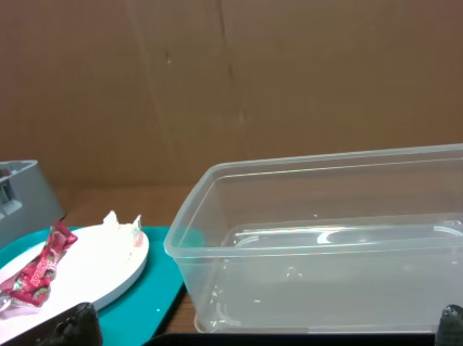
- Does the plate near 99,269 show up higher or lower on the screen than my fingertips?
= Higher
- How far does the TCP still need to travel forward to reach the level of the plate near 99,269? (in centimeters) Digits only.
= 27.8
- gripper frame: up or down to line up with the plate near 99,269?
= down
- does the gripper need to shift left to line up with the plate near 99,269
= Yes
